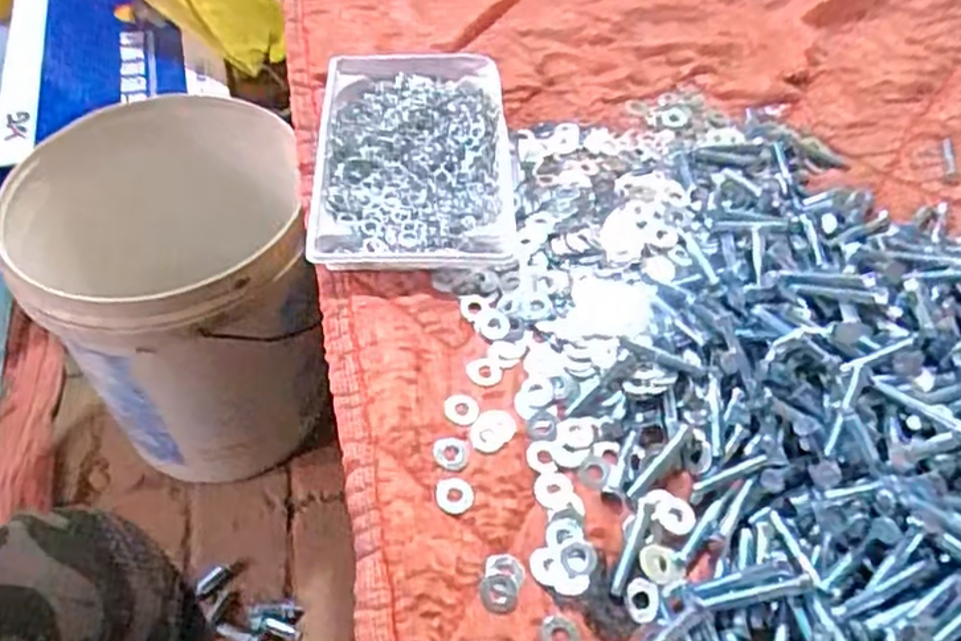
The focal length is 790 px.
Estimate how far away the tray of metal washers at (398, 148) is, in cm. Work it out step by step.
Edge pixels: (410, 54), (410, 269)
Real size ~ 17.8 cm
Size in pixels = 269 - 54 = 215 px
Distance from the camera = focal length * real size / size in pixels = 790 * 17.8 / 215 = 65.4 cm
